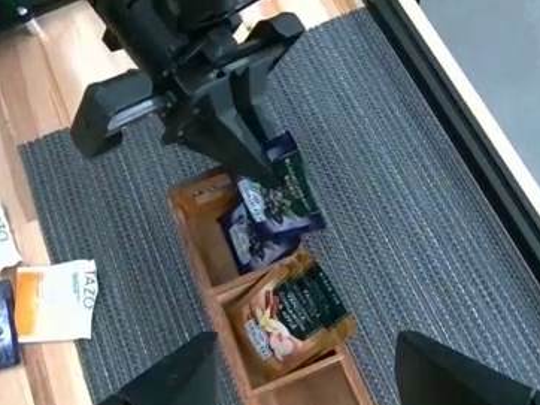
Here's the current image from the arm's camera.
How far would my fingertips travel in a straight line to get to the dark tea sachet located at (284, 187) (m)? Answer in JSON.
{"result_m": 0.24}
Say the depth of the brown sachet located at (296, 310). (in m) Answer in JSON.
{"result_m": 0.33}
